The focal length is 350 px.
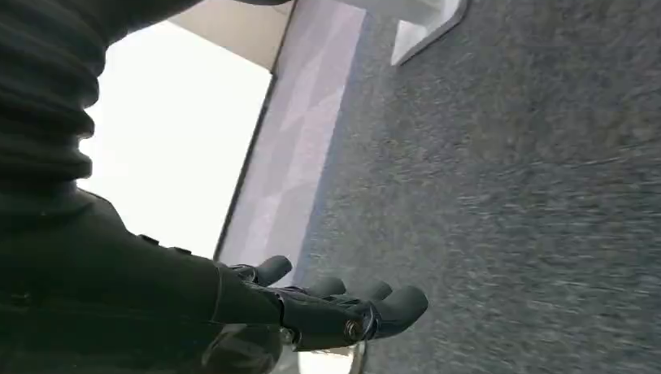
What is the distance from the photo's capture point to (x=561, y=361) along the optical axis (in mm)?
494

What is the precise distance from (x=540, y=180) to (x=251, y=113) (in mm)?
3146

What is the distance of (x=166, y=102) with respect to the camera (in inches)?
123.95

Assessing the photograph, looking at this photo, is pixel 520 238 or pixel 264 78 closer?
pixel 520 238

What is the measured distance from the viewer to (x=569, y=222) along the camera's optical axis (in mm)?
549

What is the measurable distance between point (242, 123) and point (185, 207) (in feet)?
3.155

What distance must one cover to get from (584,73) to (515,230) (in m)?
0.299

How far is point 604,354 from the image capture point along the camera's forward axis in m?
0.453

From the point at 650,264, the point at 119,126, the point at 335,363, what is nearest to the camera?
the point at 650,264

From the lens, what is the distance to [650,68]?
52.2 cm

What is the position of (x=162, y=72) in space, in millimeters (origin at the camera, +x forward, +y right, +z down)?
(3159, -1516, -1030)

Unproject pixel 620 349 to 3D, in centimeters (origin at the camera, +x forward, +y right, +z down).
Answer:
(44.1, 37.0, 20.7)

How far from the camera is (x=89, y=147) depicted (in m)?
2.866

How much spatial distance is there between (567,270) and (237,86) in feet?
11.021

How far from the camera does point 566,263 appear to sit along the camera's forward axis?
53.3cm

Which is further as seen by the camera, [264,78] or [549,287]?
[264,78]

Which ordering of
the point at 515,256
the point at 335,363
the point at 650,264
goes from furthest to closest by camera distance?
the point at 335,363
the point at 515,256
the point at 650,264

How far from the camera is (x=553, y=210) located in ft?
1.897

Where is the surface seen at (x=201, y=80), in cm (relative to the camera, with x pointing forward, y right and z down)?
(329.5, -121.2, -99.5)

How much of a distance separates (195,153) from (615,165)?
10.400 ft

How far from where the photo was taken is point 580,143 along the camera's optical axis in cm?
57.6

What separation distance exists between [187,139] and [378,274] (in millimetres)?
2718

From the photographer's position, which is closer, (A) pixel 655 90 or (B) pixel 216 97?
(A) pixel 655 90
